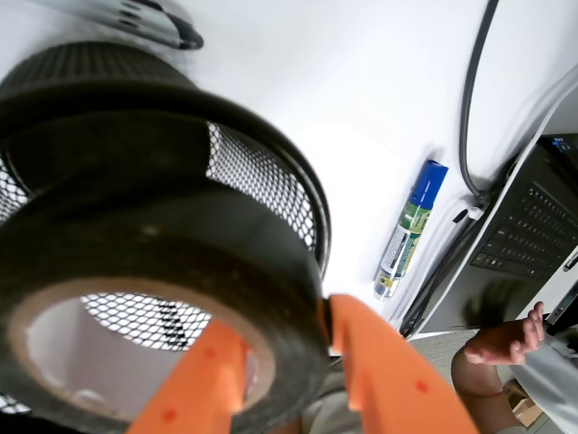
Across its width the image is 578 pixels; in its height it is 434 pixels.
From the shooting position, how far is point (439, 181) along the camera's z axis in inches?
9.95

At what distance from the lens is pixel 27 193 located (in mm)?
138

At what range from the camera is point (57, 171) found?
0.456 ft

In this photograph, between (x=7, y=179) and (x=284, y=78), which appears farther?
(x=284, y=78)

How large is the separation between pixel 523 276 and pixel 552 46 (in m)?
0.324

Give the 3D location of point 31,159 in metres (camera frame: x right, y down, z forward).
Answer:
(-0.102, -0.023, 0.133)

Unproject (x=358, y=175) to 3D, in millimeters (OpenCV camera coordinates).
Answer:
(50, -29, 231)

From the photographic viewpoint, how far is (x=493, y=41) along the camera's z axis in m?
0.228

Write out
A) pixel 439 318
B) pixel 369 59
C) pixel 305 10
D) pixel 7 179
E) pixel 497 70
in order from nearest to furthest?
pixel 7 179 → pixel 305 10 → pixel 369 59 → pixel 497 70 → pixel 439 318

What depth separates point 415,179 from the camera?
26.3cm

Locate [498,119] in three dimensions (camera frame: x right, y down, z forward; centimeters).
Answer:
(18.0, -8.4, 27.7)

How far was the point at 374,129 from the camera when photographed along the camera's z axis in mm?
217

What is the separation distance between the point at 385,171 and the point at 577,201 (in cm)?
35.7

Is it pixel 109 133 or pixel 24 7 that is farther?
pixel 109 133

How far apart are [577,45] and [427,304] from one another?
0.277 metres

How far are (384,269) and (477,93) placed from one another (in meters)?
0.159

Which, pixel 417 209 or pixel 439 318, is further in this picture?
pixel 439 318

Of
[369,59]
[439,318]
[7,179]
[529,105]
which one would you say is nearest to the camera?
[7,179]

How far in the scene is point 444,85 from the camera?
8.93 inches

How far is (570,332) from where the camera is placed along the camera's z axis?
1.065 meters

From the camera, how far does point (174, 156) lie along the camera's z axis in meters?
0.157

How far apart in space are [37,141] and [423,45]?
0.209 m

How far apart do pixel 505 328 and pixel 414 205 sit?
38.5 centimetres
